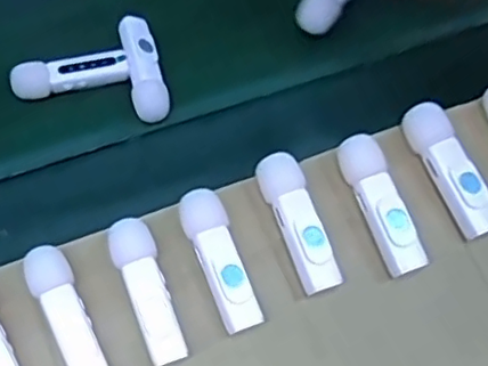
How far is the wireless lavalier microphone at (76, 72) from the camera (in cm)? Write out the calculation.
Opposite edges: (10, 83), (129, 67)
Actual size parallel to the image plane ≈ 6.7 cm
Size in pixels = √((129 - 10)² + (83 - 67)²) = 120 px
Focal length ≈ 680 px
Distance = focal length · actual size / size in pixels = 680 · 6.7 / 120 = 38.0 cm
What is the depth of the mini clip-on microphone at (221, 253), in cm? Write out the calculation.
Opposite edges: (192, 190), (247, 328)
Actual size parallel to the image plane ≈ 6.5 cm
Size in pixels = √((247 - 192)² + (328 - 190)²) = 149 px
Distance = focal length · actual size / size in pixels = 680 · 6.5 / 149 = 29.7 cm
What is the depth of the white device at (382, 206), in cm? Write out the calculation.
Opposite edges: (350, 137), (411, 271)
Actual size parallel to the image plane ≈ 6.5 cm
Size in pixels = √((411 - 350)² + (271 - 137)²) = 147 px
Distance = focal length · actual size / size in pixels = 680 · 6.5 / 147 = 30.1 cm
